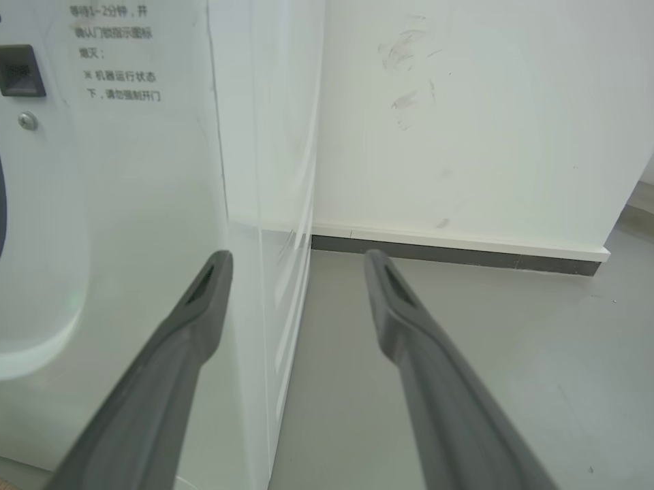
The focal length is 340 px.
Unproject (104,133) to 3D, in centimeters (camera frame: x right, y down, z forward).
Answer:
(-9.1, -4.6, 12.7)

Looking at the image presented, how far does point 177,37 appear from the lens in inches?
4.24

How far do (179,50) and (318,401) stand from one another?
0.533 metres

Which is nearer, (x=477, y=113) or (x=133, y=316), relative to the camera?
(x=133, y=316)

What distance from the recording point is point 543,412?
55.2 cm

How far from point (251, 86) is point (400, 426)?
516mm

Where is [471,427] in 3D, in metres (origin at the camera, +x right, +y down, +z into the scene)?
(0.026, 0.033, 0.062)

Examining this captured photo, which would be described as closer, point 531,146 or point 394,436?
point 394,436

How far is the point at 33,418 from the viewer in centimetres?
29.0

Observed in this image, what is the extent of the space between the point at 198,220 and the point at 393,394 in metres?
0.508

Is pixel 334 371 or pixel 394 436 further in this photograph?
pixel 334 371

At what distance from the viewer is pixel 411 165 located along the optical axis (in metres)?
0.747

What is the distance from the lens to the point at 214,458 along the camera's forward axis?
0.287 meters

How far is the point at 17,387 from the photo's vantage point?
257 mm

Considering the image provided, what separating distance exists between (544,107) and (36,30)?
0.785 m

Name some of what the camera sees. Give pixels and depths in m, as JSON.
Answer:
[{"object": "washing machine", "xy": [131, 205], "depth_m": 0.145}, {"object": "dark skirting", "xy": [458, 252], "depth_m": 0.846}]

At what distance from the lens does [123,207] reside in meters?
0.147

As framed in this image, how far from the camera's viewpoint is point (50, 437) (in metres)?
0.310
